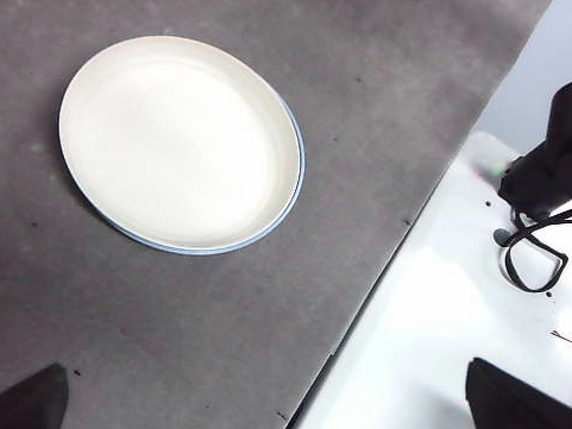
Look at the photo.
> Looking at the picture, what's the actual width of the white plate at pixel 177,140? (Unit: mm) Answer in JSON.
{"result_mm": 215}
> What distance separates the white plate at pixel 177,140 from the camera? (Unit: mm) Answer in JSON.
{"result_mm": 483}
